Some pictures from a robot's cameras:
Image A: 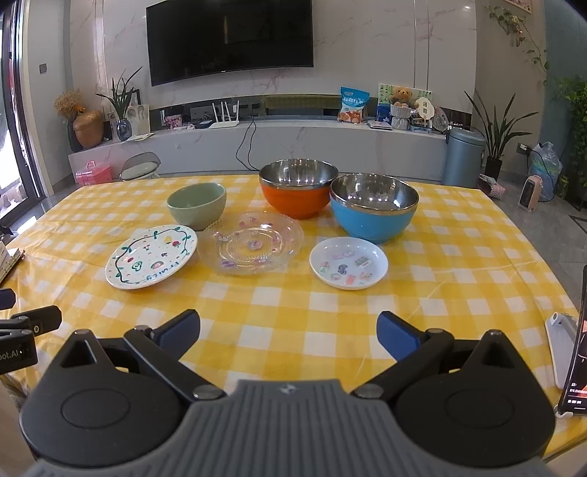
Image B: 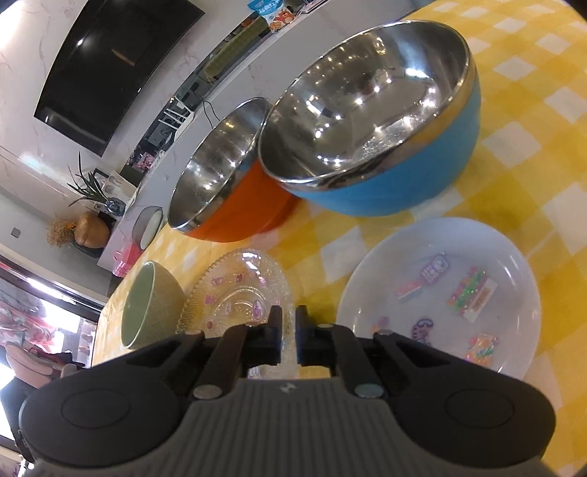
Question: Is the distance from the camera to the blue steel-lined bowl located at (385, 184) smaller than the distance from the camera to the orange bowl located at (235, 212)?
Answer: yes

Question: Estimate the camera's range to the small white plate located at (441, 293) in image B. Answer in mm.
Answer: From where the picture was taken, the small white plate located at (441, 293) in image B is about 117 mm away.

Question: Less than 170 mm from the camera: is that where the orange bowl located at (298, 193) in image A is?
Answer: no

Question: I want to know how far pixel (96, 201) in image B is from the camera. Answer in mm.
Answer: Relative to the camera, pixel (96, 201) in image B sits at a depth of 1751 mm.

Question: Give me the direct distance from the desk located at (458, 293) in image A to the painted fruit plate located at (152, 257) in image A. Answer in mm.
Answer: Between the desk located at (458, 293) in image A and the painted fruit plate located at (152, 257) in image A, the distance is 411 mm.

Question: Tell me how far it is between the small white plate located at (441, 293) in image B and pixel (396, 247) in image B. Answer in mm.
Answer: In the real scene, the small white plate located at (441, 293) in image B and pixel (396, 247) in image B are separated by 34 mm, point to point.

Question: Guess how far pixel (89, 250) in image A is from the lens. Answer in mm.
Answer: The camera is separated from pixel (89, 250) in image A by 390 mm.

